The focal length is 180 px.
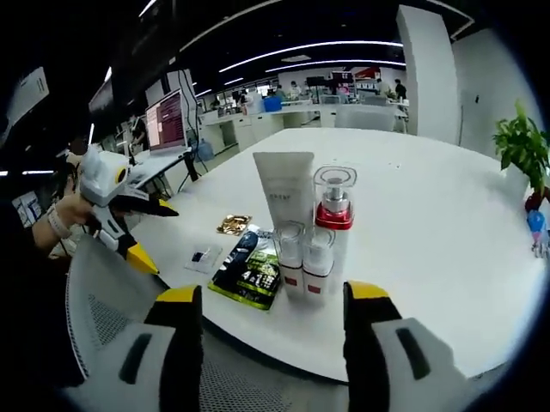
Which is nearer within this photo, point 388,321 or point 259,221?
point 388,321

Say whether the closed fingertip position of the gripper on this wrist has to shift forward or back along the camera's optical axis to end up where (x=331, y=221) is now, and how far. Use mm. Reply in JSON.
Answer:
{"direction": "forward", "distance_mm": 31}

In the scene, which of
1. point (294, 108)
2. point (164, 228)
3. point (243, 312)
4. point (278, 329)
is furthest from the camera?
point (294, 108)

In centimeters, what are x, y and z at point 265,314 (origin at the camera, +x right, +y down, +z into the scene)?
(-1.1, 14.7, 21.2)

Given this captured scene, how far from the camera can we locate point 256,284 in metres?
0.254

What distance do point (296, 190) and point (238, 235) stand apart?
226 millimetres

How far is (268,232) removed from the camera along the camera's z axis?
0.350 m

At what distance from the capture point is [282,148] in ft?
2.575

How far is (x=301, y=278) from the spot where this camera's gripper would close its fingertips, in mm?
67

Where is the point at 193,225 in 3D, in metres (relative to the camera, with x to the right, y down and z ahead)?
(-0.198, 0.050, 0.421)

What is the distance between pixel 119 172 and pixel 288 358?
0.324m

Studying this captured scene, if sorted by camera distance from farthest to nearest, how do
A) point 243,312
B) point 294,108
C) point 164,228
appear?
point 294,108, point 164,228, point 243,312

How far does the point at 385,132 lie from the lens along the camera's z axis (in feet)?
2.734

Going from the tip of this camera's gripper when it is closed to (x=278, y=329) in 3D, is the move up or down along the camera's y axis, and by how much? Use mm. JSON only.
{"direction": "down", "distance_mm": 102}

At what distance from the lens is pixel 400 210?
320 millimetres

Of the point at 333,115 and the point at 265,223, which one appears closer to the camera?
the point at 265,223

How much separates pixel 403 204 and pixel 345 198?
291mm

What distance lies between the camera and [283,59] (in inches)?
162.88

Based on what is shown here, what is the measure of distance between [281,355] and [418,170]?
616 mm

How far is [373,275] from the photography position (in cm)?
22.3

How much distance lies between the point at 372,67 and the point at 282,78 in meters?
2.868

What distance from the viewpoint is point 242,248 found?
1.063 ft

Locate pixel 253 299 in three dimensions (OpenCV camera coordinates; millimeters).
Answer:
(-28, 135, 234)

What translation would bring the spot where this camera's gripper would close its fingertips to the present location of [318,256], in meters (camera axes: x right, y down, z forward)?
(0.029, -0.010, 0.024)

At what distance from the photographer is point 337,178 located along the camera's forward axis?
0.148m

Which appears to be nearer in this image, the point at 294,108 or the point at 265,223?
the point at 265,223

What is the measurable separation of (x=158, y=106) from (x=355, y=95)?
445.9 cm
